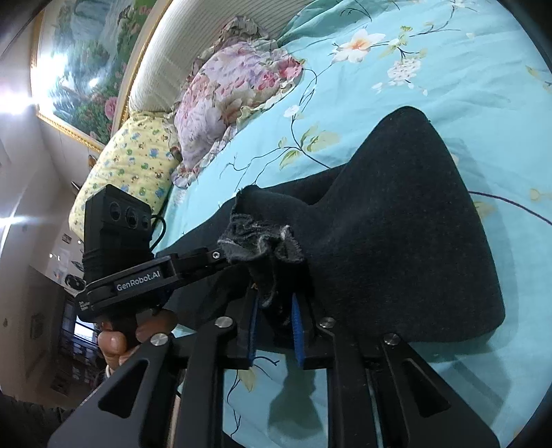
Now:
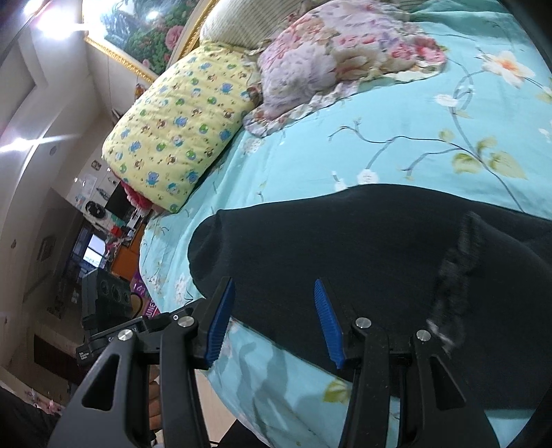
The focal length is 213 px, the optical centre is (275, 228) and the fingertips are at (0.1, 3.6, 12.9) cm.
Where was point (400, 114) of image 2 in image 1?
[258, 139]
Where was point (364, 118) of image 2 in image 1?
[239, 152]
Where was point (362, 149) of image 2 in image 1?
[234, 178]
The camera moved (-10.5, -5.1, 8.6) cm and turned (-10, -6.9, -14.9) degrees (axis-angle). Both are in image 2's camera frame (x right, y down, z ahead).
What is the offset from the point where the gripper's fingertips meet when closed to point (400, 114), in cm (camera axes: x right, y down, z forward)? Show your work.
Same point in image 1: (258, 139)
Lens distortion: too large to triangulate
Depth by eye ~ 21.1 cm
Right of the camera ~ 16.1 cm
Down from the camera ~ -14.8 cm
Offset = (right, down, depth) - fingertips = (16.1, -14.8, 21.1) - (0.1, 3.6, 12.9) = (16.0, -18.4, 8.2) cm
Is that point where the fingertips would close? no
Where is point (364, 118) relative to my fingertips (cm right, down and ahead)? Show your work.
Same point in image 1: (239, 152)
Lens distortion: too large to triangulate
Depth by eye ~ 25.5 cm
Right of the camera ~ 12.7 cm
Down from the camera ~ -15.7 cm
Offset = (right, down, depth) - fingertips = (12.7, -15.7, 25.5) - (0.1, 3.6, 12.9) = (12.6, -19.3, 12.6) cm
Is that point where the fingertips would close? no
